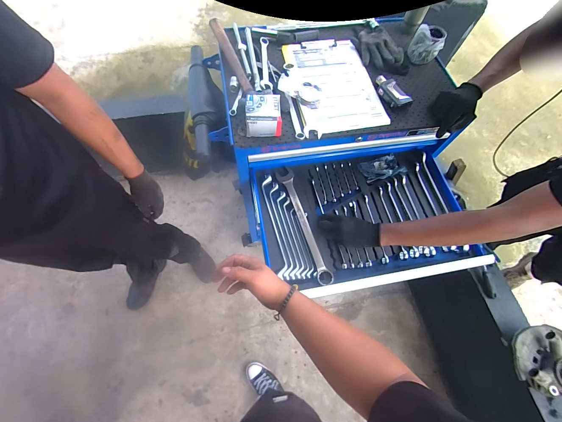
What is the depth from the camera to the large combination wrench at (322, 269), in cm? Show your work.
Edge pixels: (282, 168), (328, 284)
True size parallel to the image plane ~ 35.1 cm
Size in pixels = sqrt((328 - 282)**2 + (284 - 168)**2) = 125 px
Focal length ~ 250 px
Distance from the camera = focal length * true size / size in pixels = 250 * 35.1 / 125 = 70.2 cm
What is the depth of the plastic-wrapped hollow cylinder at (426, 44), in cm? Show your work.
Edge pixels: (435, 25), (415, 65)
True size parallel to the image plane ~ 13.5 cm
Size in pixels = sqrt((435 - 415)**2 + (65 - 25)**2) = 45 px
Distance from the camera = focal length * true size / size in pixels = 250 * 13.5 / 45 = 75.0 cm
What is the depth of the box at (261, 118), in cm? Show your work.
Edge pixels: (263, 93), (263, 137)
True size parallel to the image plane ~ 10.8 cm
Size in pixels = 137 - 93 = 44 px
Distance from the camera = focal length * true size / size in pixels = 250 * 10.8 / 44 = 61.4 cm
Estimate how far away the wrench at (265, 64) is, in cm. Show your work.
Edge pixels: (266, 38), (266, 89)
True size parallel to the image plane ~ 15.0 cm
Size in pixels = 89 - 38 = 51 px
Distance from the camera = focal length * true size / size in pixels = 250 * 15.0 / 51 = 73.5 cm
